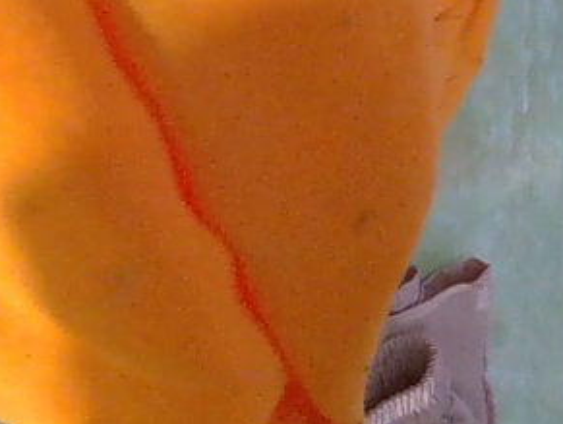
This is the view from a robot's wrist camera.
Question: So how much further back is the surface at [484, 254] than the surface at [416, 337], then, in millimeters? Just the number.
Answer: 66

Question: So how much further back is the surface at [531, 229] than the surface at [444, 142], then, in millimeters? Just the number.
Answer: 66

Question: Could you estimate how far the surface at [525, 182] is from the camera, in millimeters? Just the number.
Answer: 434

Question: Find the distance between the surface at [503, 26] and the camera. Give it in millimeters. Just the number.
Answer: 402

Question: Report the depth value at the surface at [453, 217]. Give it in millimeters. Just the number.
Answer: 392

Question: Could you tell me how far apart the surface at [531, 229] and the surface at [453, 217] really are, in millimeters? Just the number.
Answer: 78

